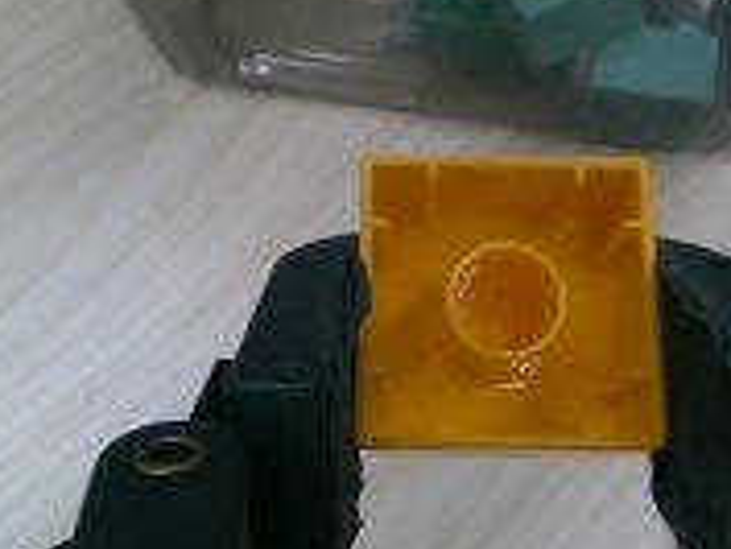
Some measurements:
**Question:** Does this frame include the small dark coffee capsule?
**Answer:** No.

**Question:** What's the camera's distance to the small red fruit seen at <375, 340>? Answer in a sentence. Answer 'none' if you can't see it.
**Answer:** none

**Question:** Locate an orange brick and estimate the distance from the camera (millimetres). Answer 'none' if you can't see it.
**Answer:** <505, 299>, 110 millimeters

